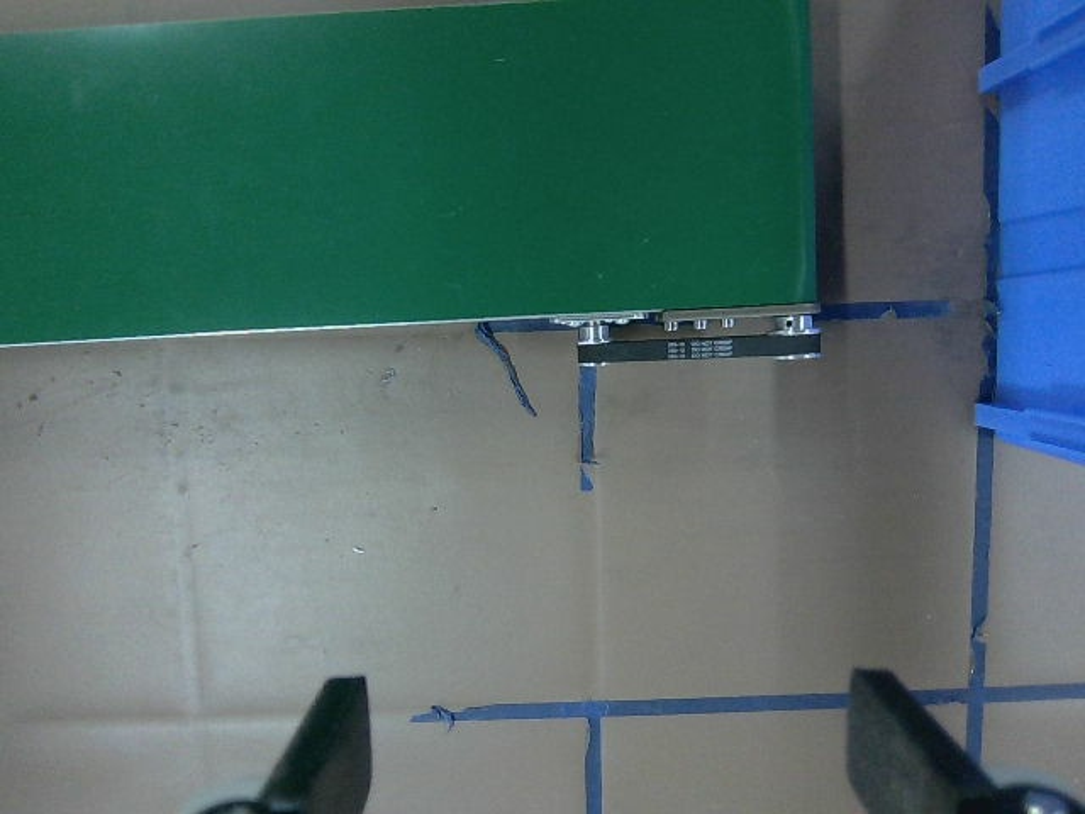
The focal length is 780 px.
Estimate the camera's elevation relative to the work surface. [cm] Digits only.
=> 45.9
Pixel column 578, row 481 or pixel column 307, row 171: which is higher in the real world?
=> pixel column 307, row 171
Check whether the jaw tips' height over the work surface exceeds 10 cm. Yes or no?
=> Yes
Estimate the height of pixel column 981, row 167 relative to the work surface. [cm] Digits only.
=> 0.0
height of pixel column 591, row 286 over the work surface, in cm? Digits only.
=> 7.0
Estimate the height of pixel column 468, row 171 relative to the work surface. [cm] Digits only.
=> 6.7
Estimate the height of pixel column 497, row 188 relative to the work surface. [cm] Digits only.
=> 6.7
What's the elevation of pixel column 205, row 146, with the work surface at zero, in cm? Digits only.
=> 6.7
